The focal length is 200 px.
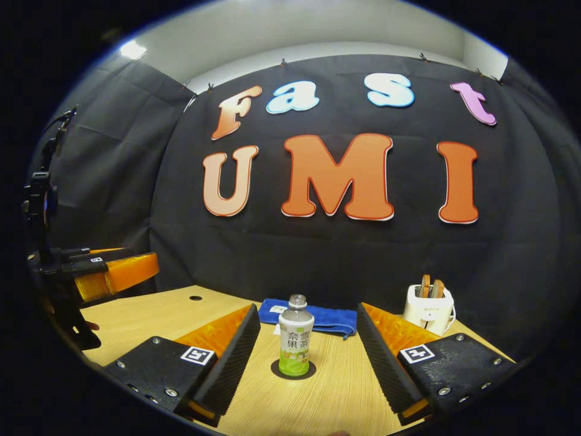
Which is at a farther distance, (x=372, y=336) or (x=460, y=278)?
(x=460, y=278)

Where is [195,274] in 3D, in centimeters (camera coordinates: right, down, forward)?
(-42.5, 27.4, 74.8)

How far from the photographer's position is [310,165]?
0.56 m

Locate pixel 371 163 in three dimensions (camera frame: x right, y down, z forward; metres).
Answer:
(0.226, -0.179, 0.496)

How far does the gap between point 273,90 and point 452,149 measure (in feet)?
2.48

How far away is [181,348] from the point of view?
63 millimetres

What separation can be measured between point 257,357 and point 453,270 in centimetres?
57.6

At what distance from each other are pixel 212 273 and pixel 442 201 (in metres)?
0.85

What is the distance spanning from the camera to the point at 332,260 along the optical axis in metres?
0.53

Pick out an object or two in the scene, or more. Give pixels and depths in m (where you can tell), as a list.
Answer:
- dark round coaster (309, 372)
- white toaster (428, 307): 0.275 m
- small water bottle (296, 343)
- wooden table (158, 315): 0.408 m
- folded blue cloth (320, 319): 0.440 m

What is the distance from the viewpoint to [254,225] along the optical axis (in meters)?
0.63

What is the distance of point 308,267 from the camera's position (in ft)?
1.84

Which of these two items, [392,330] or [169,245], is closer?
[392,330]

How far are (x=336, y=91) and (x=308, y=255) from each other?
2.229 ft

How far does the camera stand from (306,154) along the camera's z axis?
571 millimetres

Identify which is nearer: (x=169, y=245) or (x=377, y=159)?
(x=377, y=159)

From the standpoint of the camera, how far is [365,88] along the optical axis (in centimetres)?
52.4

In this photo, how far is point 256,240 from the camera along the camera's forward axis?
629 millimetres
